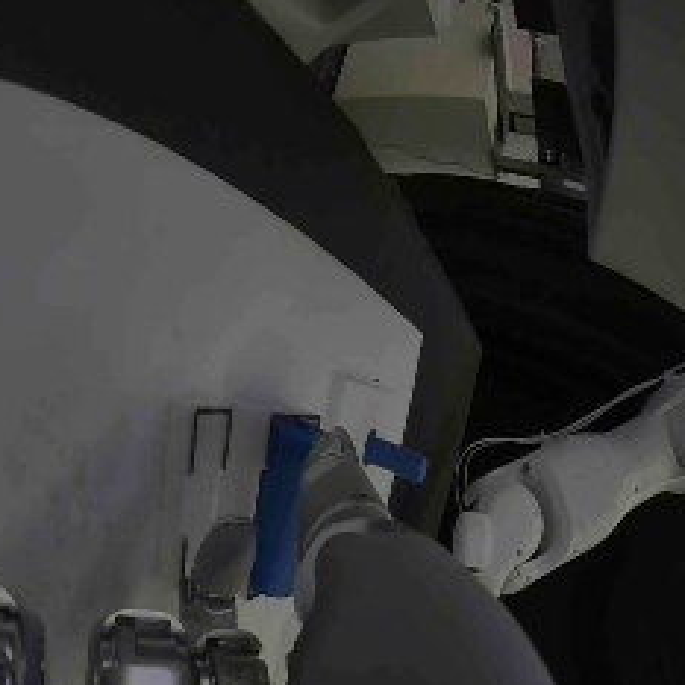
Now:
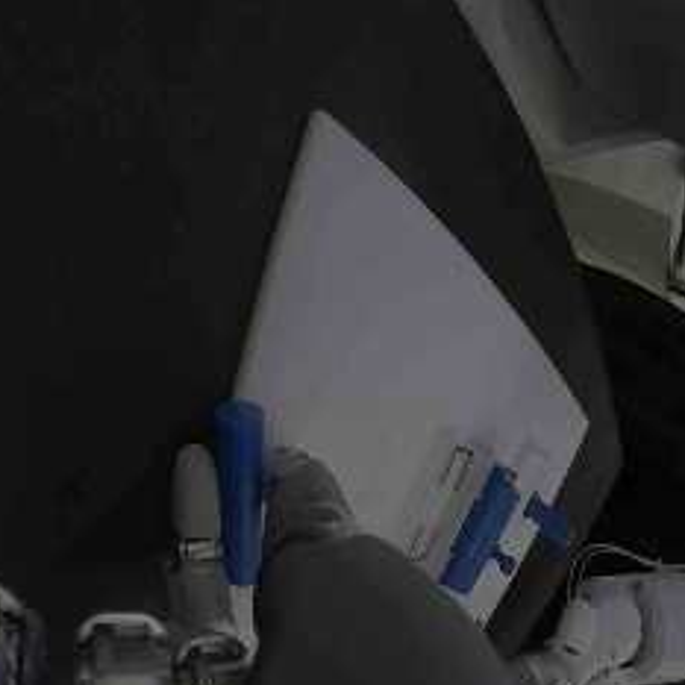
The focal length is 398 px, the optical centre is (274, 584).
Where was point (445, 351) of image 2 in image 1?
[149, 306]
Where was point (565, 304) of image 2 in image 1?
[349, 197]
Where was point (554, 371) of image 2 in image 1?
[355, 282]
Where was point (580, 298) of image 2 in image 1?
[370, 187]
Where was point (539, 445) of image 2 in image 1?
[359, 374]
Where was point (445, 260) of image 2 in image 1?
[105, 185]
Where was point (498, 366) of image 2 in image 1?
[258, 296]
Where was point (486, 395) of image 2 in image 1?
[251, 340]
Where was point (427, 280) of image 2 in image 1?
[79, 223]
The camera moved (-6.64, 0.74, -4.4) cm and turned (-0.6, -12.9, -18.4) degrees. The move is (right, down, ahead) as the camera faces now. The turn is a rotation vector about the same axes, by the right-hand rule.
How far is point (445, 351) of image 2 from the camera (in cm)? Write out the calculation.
Match in image 1: (149, 306)
Lens distortion: too large to triangulate
Depth: about 15.7 cm
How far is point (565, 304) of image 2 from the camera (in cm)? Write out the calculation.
Match in image 1: (349, 197)
Lens distortion: too large to triangulate
Depth: about 19.9 cm
